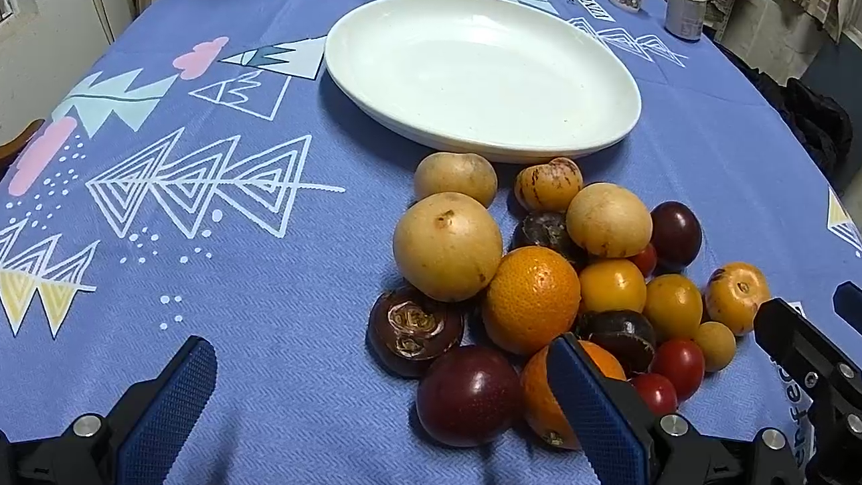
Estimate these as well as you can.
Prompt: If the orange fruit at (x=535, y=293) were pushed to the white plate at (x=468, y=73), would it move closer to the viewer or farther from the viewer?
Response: Farther.

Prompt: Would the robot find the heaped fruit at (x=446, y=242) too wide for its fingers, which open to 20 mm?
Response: Yes.

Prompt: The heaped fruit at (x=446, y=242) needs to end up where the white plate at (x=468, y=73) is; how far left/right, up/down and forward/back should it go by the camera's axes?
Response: Right 48 mm, then up 134 mm, then forward 171 mm.

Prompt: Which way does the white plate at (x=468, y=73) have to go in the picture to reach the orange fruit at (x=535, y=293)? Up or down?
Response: Down.

